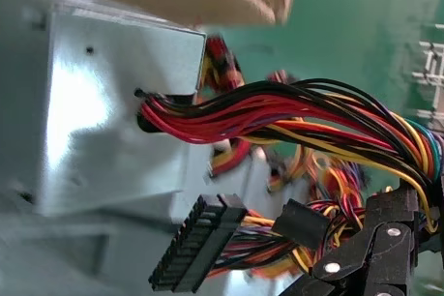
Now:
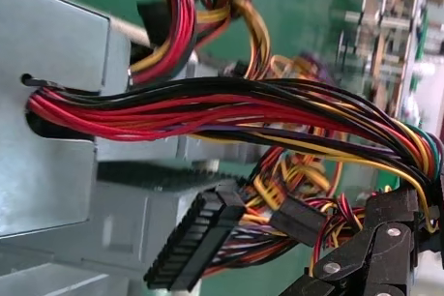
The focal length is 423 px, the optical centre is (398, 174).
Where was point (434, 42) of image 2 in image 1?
out of view
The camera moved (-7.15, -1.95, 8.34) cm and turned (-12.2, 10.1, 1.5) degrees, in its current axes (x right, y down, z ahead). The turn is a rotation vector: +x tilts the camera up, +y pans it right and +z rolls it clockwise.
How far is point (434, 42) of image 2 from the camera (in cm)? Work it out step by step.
In image 1: out of view, so can't triangulate
Depth by eye ≈ 731.2 cm
